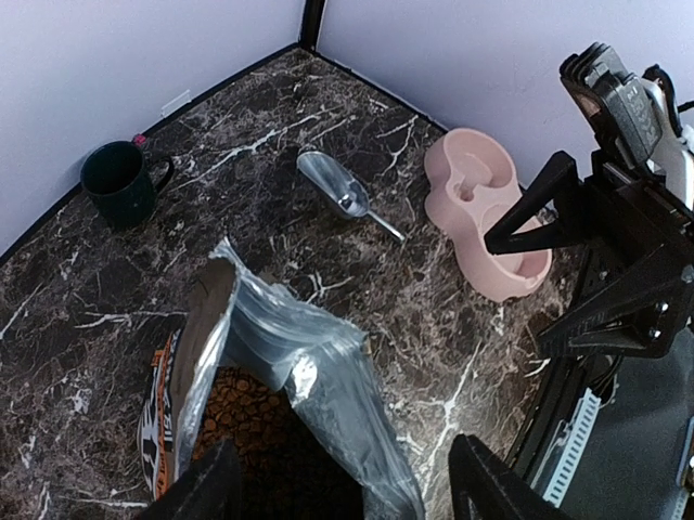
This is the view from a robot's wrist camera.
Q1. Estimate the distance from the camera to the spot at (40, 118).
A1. 35.6 cm.

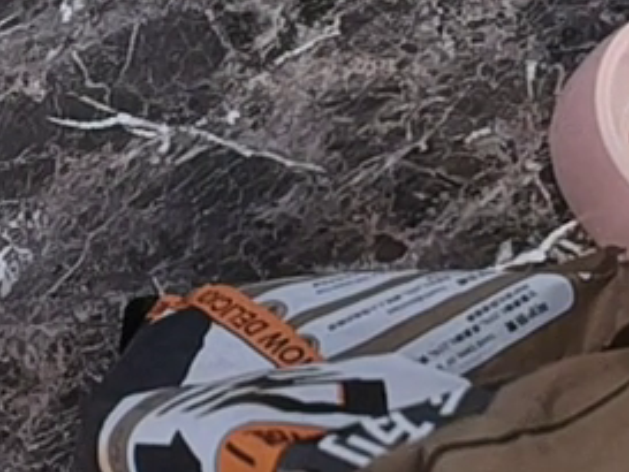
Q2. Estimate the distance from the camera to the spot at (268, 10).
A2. 46.2 cm.

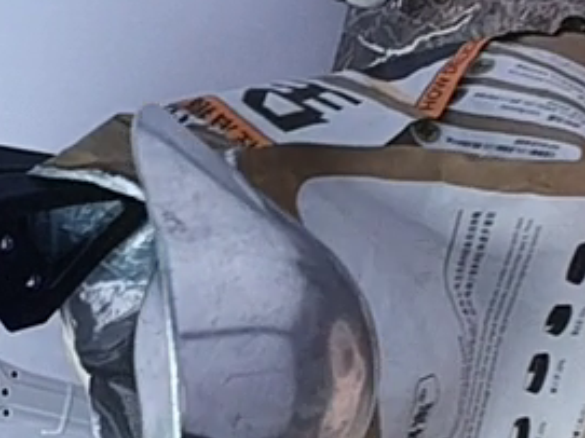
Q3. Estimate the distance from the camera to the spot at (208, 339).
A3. 9.9 cm.

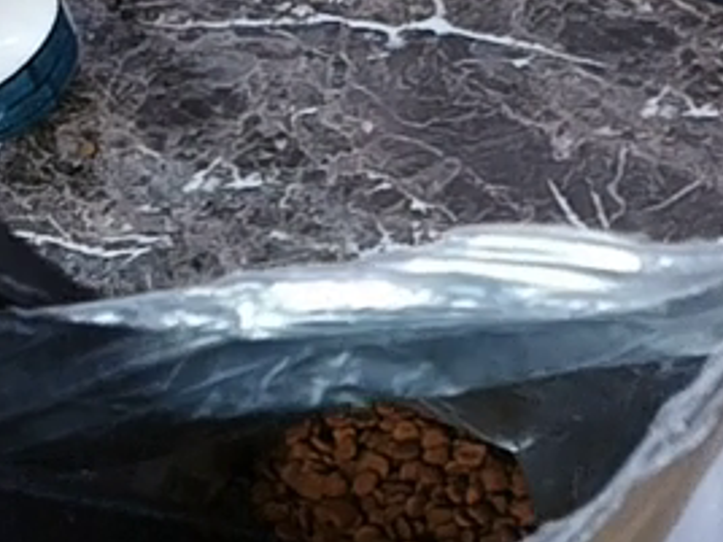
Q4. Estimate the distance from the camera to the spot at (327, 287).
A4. 9.0 cm.

